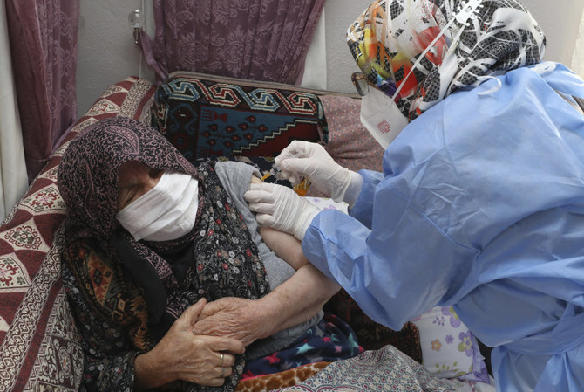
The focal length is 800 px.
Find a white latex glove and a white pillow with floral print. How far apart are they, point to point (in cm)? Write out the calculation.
White latex glove: pixel (318, 171), depth ~ 162.5 cm
White pillow with floral print: pixel (450, 346), depth ~ 174.5 cm
Offset across the image ~ 47.5 cm
Depth offset = 174.5 - 162.5 = 12.0 cm
Straight-line distance = sqrt(offset across the image**2 + depth offset**2) = sqrt(47.5**2 + 12.0**2) = 49.0 cm
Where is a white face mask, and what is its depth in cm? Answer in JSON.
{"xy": [163, 209], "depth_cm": 148.9}
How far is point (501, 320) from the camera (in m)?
1.279
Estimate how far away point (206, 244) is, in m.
1.546
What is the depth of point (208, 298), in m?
1.548
